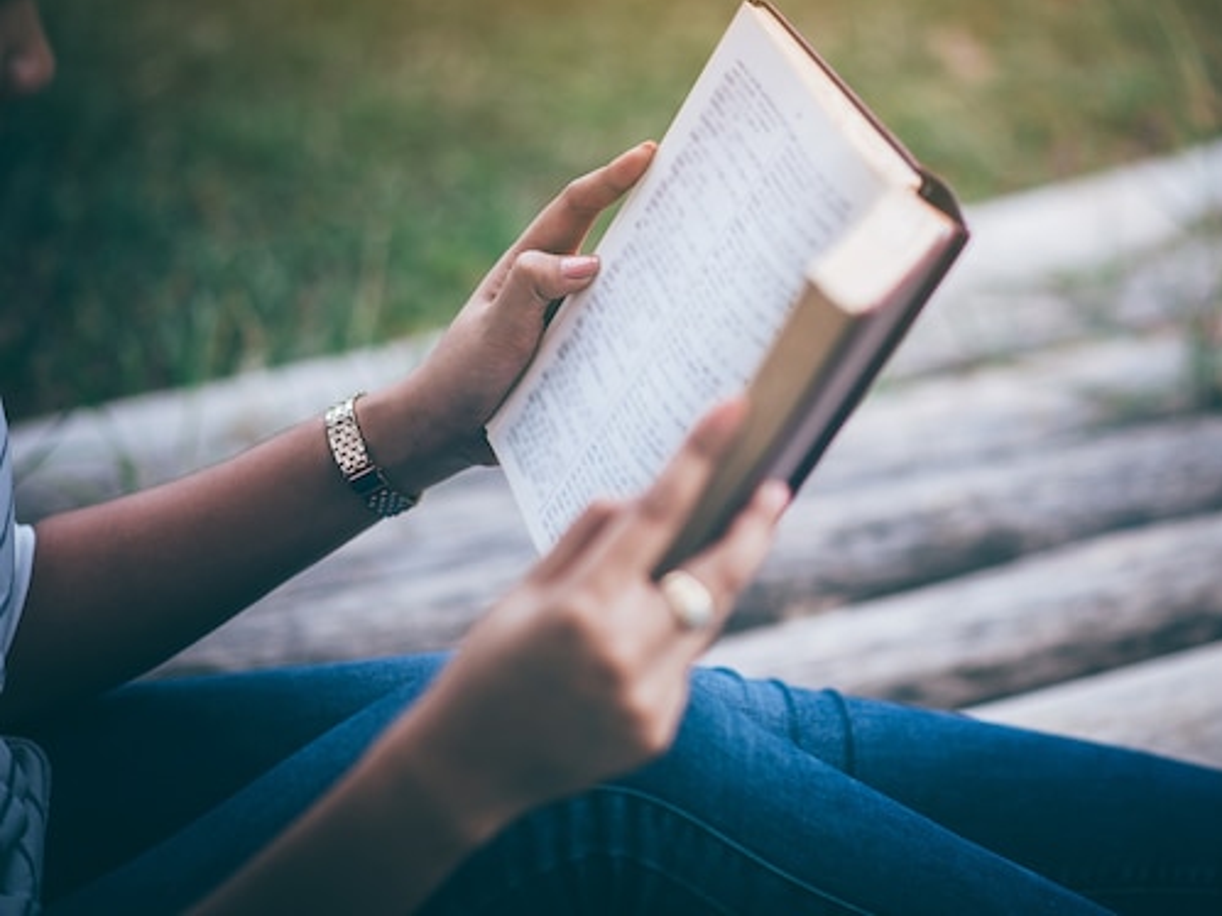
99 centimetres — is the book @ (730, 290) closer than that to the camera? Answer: yes
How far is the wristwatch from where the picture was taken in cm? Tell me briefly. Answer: The camera is separated from the wristwatch by 82.5 centimetres.
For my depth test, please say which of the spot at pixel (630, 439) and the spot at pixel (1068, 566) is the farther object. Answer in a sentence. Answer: Of the pair the spot at pixel (630, 439) and the spot at pixel (1068, 566), the one farther out is the spot at pixel (1068, 566).
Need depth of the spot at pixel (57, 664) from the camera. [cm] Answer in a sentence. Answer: The camera depth at the spot at pixel (57, 664) is 80.8 centimetres.
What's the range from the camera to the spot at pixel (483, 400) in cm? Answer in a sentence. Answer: In camera coordinates, the spot at pixel (483, 400) has a depth of 81.3 centimetres.
